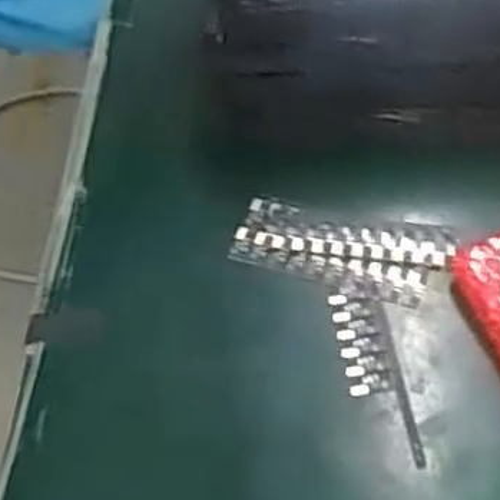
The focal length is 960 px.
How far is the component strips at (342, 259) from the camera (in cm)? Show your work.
Opposite edges: (242, 219), (449, 271)
Real span ≈ 10.6 cm
Span in the image = sqrt((449 - 242)^2 + (271 - 219)^2) = 213 px
Depth = focal length * real span / span in the image = 960 * 10.6 / 213 = 47.8 cm
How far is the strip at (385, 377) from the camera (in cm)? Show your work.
Opposite edges: (369, 294), (417, 469)
Real span ≈ 8.3 cm
Span in the image = sqrt((417 - 369)^2 + (469 - 294)^2) = 181 px
Depth = focal length * real span / span in the image = 960 * 8.3 / 181 = 44.0 cm
